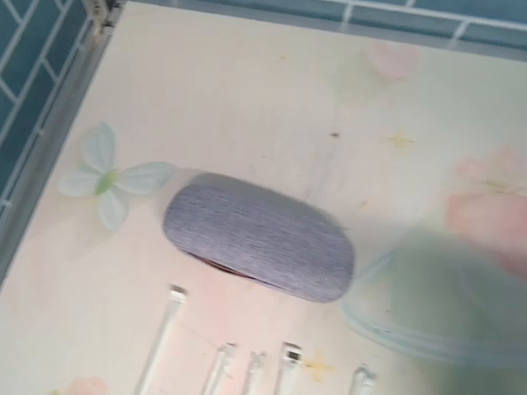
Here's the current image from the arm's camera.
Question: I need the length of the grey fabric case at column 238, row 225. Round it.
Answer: approx. 16 cm

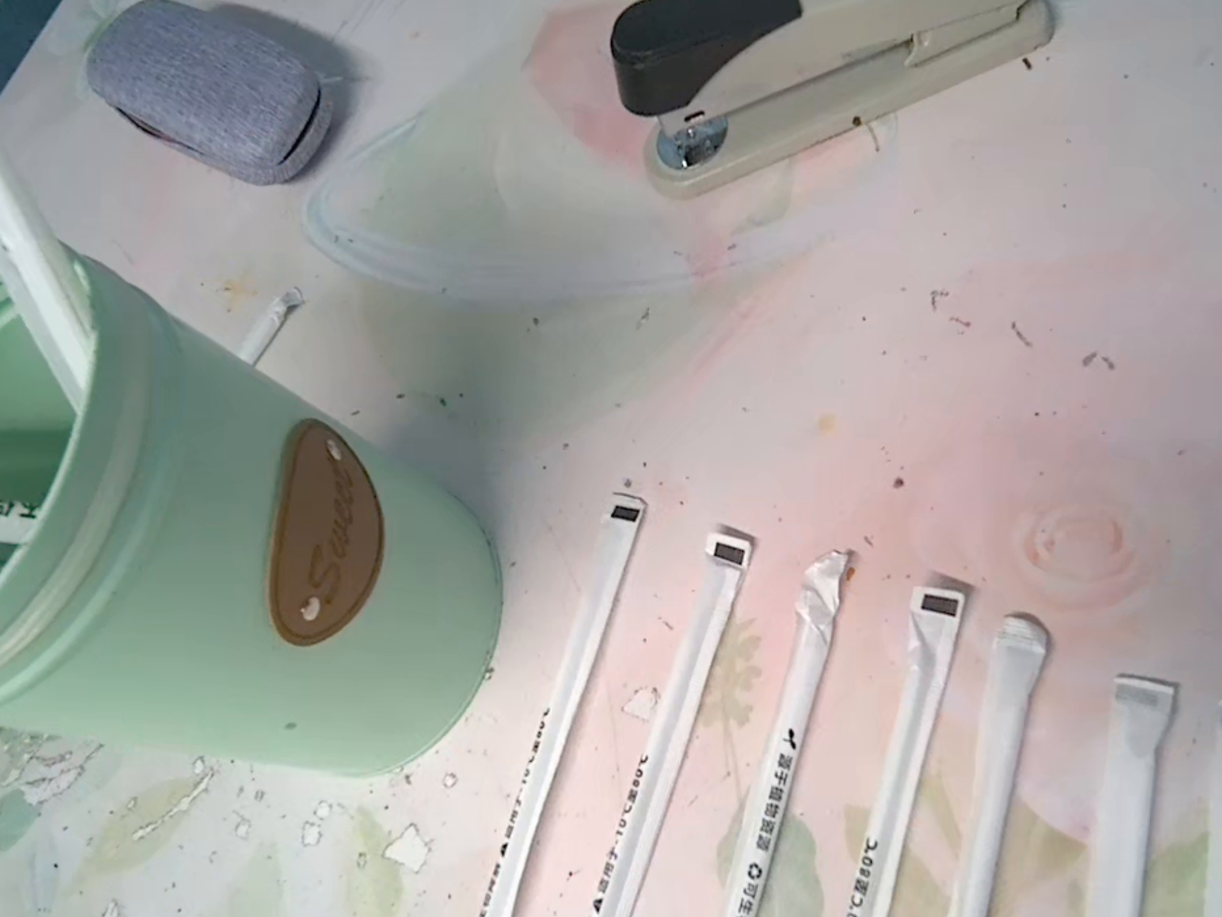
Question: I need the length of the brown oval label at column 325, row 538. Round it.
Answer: approx. 5 cm

